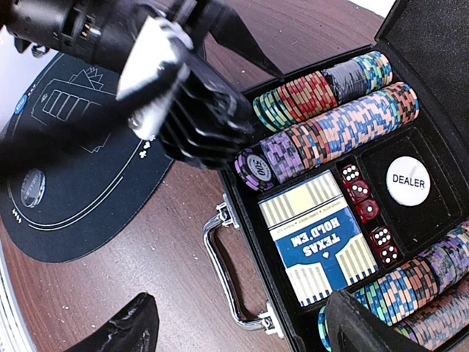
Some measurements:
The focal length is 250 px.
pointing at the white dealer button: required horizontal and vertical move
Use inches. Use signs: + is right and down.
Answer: +6.0, -0.3
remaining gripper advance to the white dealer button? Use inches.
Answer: 4.4
